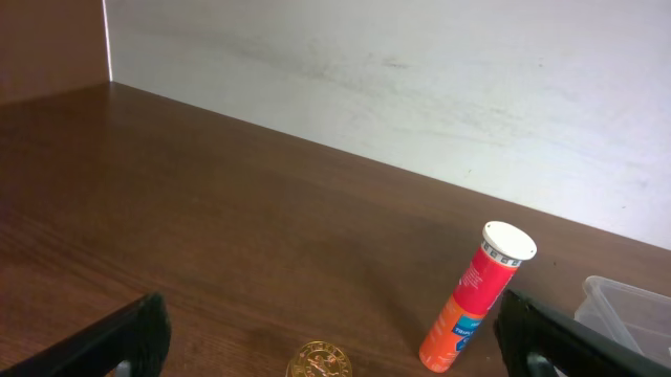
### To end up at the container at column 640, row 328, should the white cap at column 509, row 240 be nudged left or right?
right

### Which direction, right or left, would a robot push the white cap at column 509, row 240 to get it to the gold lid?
left

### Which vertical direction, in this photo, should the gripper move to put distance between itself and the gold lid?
up

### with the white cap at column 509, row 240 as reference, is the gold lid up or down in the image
down

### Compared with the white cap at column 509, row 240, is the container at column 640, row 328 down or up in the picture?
down

